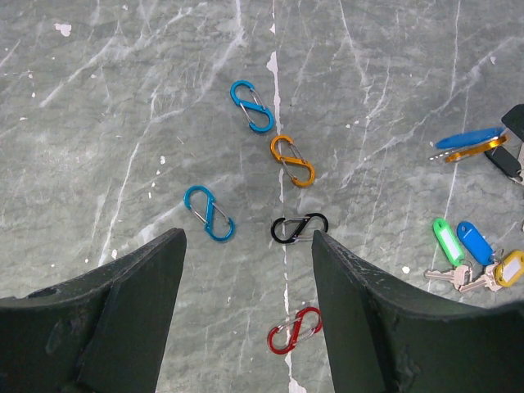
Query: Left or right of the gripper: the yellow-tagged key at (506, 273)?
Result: From the hand's current position, the yellow-tagged key at (506, 273) is to the right.
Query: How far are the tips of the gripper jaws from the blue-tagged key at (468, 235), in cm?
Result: From the fingertips, the distance to the blue-tagged key at (468, 235) comes to 26.2 cm.
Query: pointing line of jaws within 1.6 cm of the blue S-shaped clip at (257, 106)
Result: no
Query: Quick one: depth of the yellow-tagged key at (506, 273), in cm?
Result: The yellow-tagged key at (506, 273) has a depth from the camera of 31.3 cm.
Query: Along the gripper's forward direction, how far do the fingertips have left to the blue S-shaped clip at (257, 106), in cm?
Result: The along-axis distance from the fingertips to the blue S-shaped clip at (257, 106) works out to 16.2 cm.
